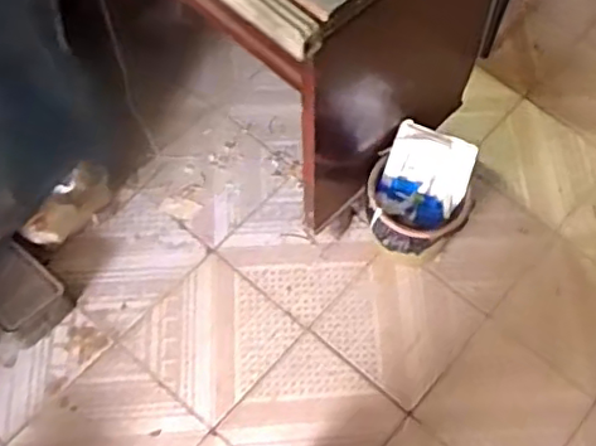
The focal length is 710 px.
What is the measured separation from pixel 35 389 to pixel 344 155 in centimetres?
83.1

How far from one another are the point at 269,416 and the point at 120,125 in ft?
2.392

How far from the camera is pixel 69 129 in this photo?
4.741 feet

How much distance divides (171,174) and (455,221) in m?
0.709

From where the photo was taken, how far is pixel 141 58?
71.02 inches

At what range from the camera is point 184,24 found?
184.1 cm

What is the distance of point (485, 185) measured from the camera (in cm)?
175.5

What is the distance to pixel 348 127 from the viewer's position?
146.0 centimetres

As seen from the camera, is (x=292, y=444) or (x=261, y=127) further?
(x=261, y=127)

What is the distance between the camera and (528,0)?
2.055 m

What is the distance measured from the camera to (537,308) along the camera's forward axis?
64.44 inches

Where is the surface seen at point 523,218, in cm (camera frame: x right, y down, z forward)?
(56.2, -1.1, 172.6)

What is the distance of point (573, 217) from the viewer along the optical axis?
68.23 inches

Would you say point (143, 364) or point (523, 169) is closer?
point (143, 364)

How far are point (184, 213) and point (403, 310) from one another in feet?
1.892

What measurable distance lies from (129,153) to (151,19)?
0.344 m

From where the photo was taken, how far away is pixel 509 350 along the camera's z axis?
5.237 feet

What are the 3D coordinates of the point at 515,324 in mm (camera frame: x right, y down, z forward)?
(511, 238, 1619)

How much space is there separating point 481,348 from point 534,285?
0.687ft

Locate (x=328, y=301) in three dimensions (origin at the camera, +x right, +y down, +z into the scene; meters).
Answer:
(0.072, 0.183, 1.638)

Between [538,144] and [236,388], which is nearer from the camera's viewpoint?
[236,388]
